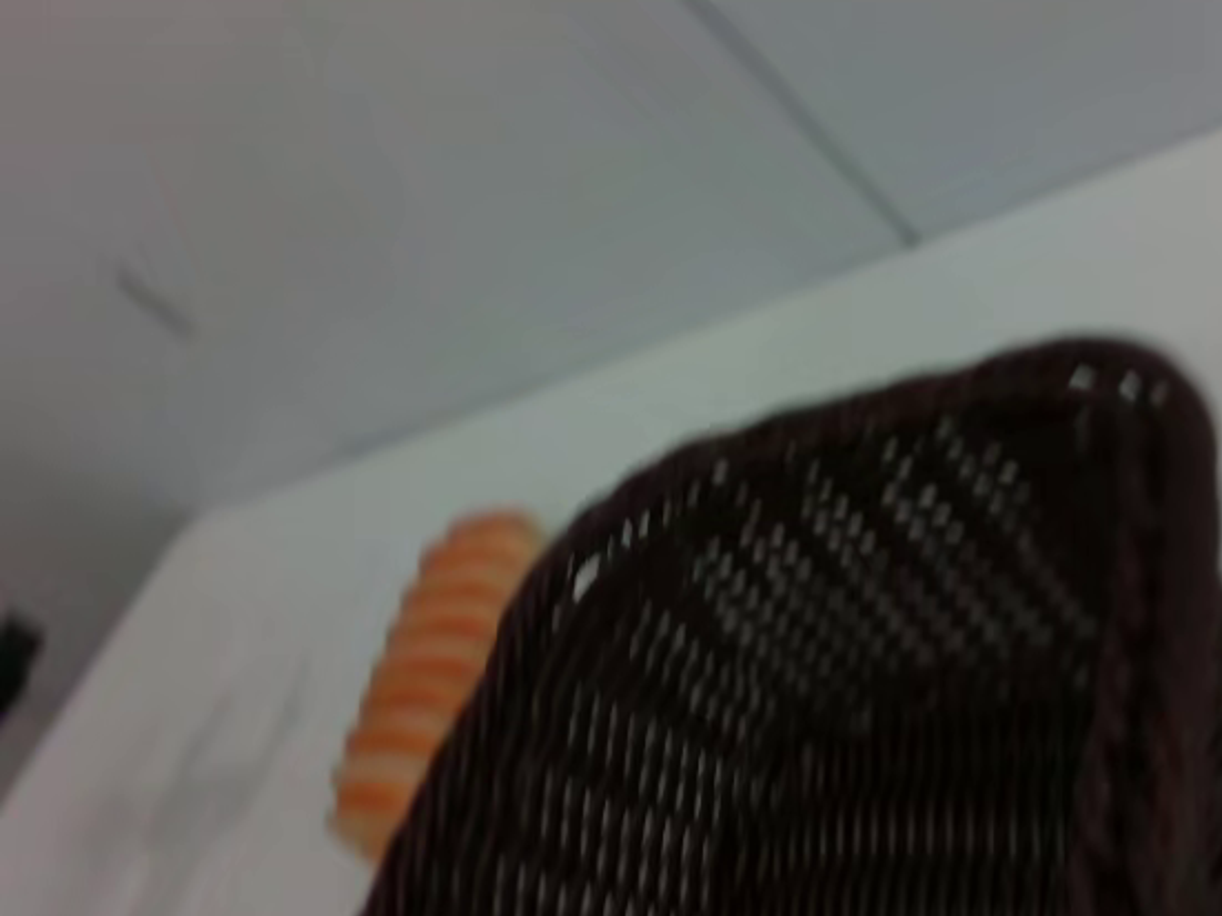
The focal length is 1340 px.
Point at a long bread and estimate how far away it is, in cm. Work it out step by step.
Location: (433, 662)
Edge pixels: (342, 836), (504, 508)
Size in pixels = sqrt((504 - 342)**2 + (836 - 508)**2) = 366 px
Physical size ~ 14.0 cm
Distance = focal length * physical size / size in pixels = 1340 * 14.0 / 366 = 51.3 cm
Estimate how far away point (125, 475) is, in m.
0.82
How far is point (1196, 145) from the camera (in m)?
0.45
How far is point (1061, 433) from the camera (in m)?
0.31
